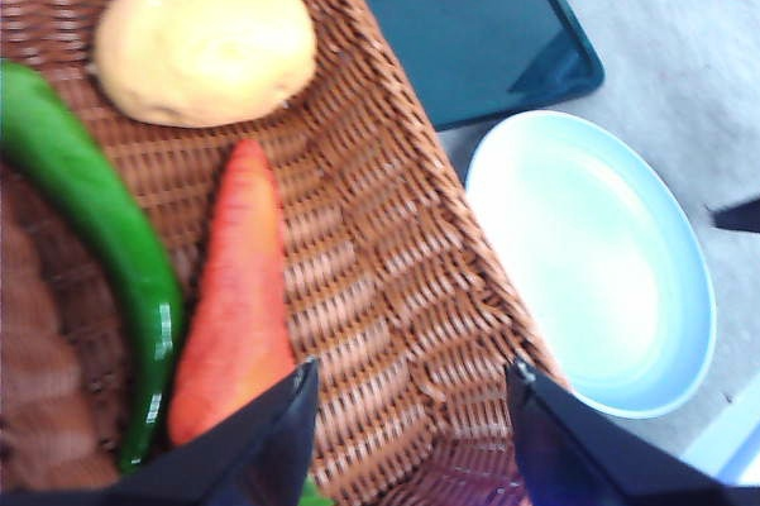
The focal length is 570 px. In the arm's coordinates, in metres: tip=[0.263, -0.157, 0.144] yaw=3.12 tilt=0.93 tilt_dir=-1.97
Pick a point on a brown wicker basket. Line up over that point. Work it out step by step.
Brown wicker basket: pixel (381, 301)
Where the gripper would land: (273, 460)
Error right in the image ≈ 0.042 m
Error up in the image ≈ 0.076 m
Image right, in the arm's axes = (cos(yaw), sin(yaw)) = (cos(3.12), sin(3.12)) = (-1.000, 0.022)
Image up, in the arm's axes = (-sin(yaw), cos(yaw)) = (-0.022, -1.000)
Move = error right · image right + error up · image up = 0.042 · (-1.000, 0.022) + 0.076 · (-0.022, -1.000) = (-0.044, -0.075) m
Goal = tip + move = (0.263, -0.157) + (-0.044, -0.075) = (0.219, -0.232) m
Distance to move = √((-0.044)² + (-0.075)²) = 0.087 m
Lined up already (within 0.02 m)? 0.087 ≥ 0.02, so no
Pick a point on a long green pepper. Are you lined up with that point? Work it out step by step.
Long green pepper: pixel (108, 229)
Where the gripper would land: (273, 460)
Error right in the image ≈ -0.077 m
Error up in the image ≈ 0.069 m
Image right, in the arm's axes = (cos(yaw), sin(yaw)) = (cos(3.12), sin(3.12)) = (-1.000, 0.022)
Image up, in the arm's axes = (-sin(yaw), cos(yaw)) = (-0.022, -1.000)
Move = error right · image right + error up · image up = -0.077 · (-1.000, 0.022) + 0.069 · (-0.022, -1.000) = (0.075, -0.071) m
Goal = tip + move = (0.263, -0.157) + (0.075, -0.071) = (0.338, -0.228) m
Distance to move = √(0.075² + (-0.071)²) = 0.103 m
Lined up (within 0.02 m)? 0.103 ≥ 0.02, so no
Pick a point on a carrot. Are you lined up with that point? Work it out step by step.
Carrot: pixel (234, 314)
Where the gripper would land: (273, 460)
Error right in the image ≈ -0.029 m
Error up in the image ≈ 0.045 m
Image right, in the arm's axes = (cos(yaw), sin(yaw)) = (cos(3.12), sin(3.12)) = (-1.000, 0.022)
Image up, in the arm's axes = (-sin(yaw), cos(yaw)) = (-0.022, -1.000)
Move = error right · image right + error up · image up = -0.029 · (-1.000, 0.022) + 0.045 · (-0.022, -1.000) = (0.028, -0.046) m
Goal = tip + move = (0.263, -0.157) + (0.028, -0.046) = (0.291, -0.203) m
Distance to move = √(0.028² + (-0.046)²) = 0.054 m
Lined up (within 0.02 m)? 0.054 ≥ 0.02, so no
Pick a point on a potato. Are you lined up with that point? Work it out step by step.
Potato: pixel (205, 41)
Where the gripper would land: (273, 460)
Error right in the image ≈ -0.059 m
Error up in the image ≈ 0.141 m
Image right, in the arm's axes = (cos(yaw), sin(yaw)) = (cos(3.12), sin(3.12)) = (-1.000, 0.022)
Image up, in the arm's axes = (-sin(yaw), cos(yaw)) = (-0.022, -1.000)
Move = error right · image right + error up · image up = -0.059 · (-1.000, 0.022) + 0.141 · (-0.022, -1.000) = (0.056, -0.142) m
Goal = tip + move = (0.263, -0.157) + (0.056, -0.142) = (0.319, -0.299) m
Distance to move = √(0.056² + (-0.142)²) = 0.153 m
Lined up (within 0.02 m)? 0.153 ≥ 0.02, so no
